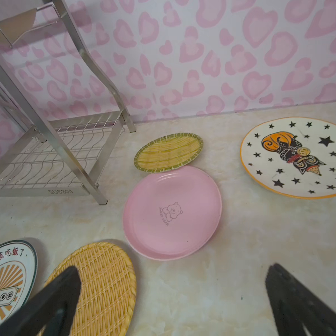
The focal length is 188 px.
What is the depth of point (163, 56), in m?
0.527
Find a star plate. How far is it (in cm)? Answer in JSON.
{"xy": [305, 156], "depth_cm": 39.1}
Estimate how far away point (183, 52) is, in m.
0.510
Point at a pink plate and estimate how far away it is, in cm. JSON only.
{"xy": [172, 212], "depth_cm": 38.7}
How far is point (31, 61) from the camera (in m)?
0.615
